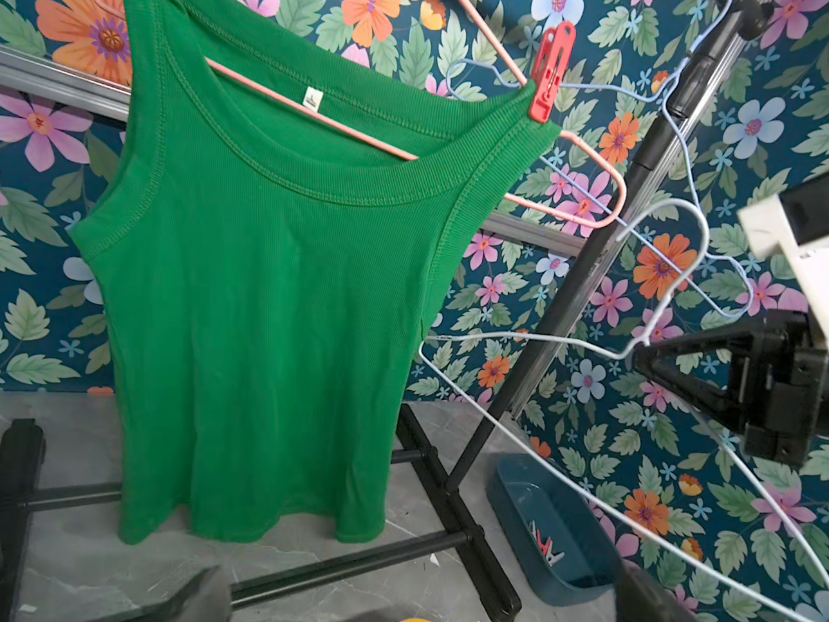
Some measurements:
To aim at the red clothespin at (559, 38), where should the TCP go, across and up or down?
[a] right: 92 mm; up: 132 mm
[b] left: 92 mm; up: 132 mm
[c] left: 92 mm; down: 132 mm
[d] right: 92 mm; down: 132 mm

[a]

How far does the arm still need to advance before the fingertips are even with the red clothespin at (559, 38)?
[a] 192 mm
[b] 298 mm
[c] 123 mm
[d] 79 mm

[b]

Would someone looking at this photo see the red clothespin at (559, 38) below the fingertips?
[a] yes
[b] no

[b]

